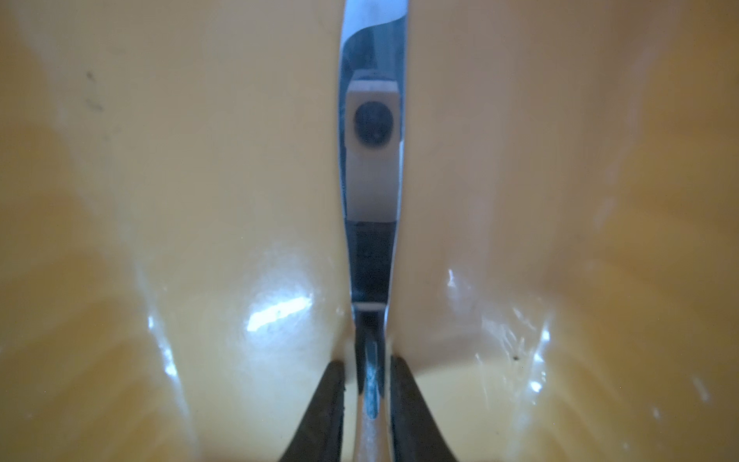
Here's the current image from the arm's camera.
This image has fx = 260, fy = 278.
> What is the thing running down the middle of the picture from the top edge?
a shiny, flat metal utensil or handle
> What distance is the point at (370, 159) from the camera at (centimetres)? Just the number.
6.4
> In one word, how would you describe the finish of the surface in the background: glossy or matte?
Glossy
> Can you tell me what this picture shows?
A close-up of a shiny metal utensil or handle against a glossy yellow-orange surface with ridged sides, with two dark gripper tips at the bottom.
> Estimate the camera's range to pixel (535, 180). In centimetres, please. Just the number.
6.8
